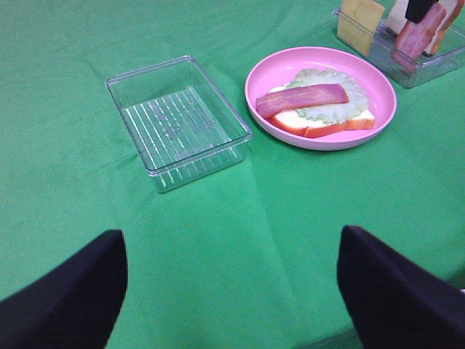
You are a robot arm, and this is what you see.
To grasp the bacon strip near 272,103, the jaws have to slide right.
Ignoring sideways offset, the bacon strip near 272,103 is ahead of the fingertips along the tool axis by 39.7 centimeters.
